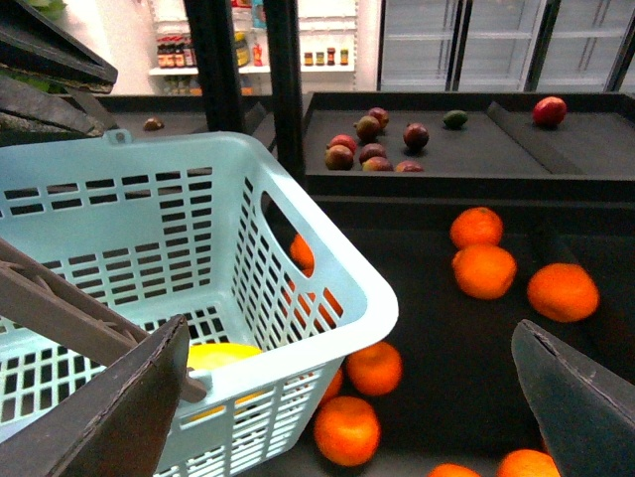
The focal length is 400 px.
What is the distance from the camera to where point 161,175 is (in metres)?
0.419

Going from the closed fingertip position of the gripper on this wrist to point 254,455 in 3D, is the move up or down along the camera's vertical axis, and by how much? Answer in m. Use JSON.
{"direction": "down", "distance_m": 0.144}

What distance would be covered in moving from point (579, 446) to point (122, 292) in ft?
1.397

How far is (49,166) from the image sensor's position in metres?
0.331

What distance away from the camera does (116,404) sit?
0.228 ft

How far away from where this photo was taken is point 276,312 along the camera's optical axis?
0.365 m

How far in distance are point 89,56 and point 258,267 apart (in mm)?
241

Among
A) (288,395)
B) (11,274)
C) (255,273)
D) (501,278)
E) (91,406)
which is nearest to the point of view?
(91,406)

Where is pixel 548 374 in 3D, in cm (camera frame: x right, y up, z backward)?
(5.1, -2.9, -8.6)

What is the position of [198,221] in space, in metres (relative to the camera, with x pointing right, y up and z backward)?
(-0.125, 0.024, -0.418)

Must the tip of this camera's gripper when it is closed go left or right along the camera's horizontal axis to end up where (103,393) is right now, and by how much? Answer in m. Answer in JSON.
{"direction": "left", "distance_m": 0.047}

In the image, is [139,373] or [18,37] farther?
[18,37]

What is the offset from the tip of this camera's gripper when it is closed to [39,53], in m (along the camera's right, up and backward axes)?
(-0.124, 0.101, -0.062)

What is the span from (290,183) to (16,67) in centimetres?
20.4

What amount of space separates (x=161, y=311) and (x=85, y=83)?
311 mm

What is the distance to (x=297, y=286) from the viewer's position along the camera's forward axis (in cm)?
32.4

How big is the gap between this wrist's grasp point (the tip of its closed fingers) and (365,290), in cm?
14.0

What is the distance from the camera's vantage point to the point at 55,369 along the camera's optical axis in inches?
15.09

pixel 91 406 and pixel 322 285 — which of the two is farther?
pixel 322 285

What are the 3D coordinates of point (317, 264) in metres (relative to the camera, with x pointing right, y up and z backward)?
(0.000, -0.016, -0.294)

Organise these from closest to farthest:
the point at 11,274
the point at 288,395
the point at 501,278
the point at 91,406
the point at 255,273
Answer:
the point at 91,406, the point at 11,274, the point at 288,395, the point at 255,273, the point at 501,278

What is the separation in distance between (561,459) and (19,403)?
435 millimetres

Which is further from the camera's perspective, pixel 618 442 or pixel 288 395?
pixel 288 395

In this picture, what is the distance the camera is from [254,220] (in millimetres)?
377

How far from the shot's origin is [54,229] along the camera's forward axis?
13.94 inches

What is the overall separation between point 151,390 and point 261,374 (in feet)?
0.361

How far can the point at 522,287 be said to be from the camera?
692mm
